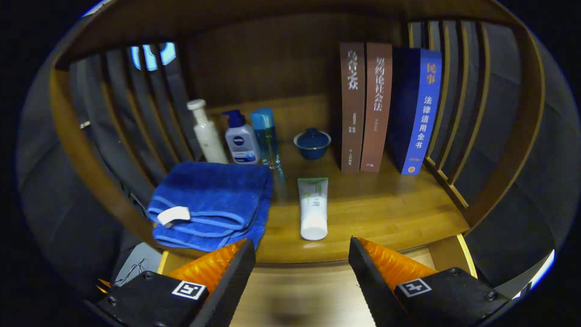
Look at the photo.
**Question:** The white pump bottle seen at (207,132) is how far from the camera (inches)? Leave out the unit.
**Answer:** 13.9

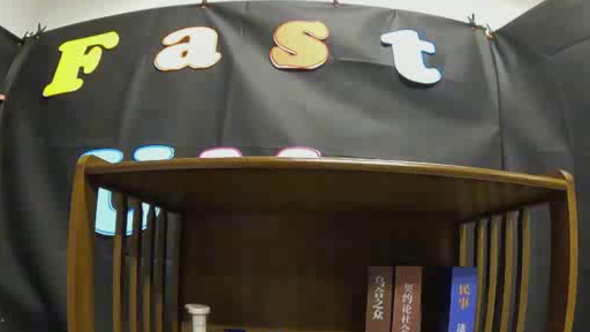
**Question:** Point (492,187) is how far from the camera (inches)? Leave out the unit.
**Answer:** 16.0

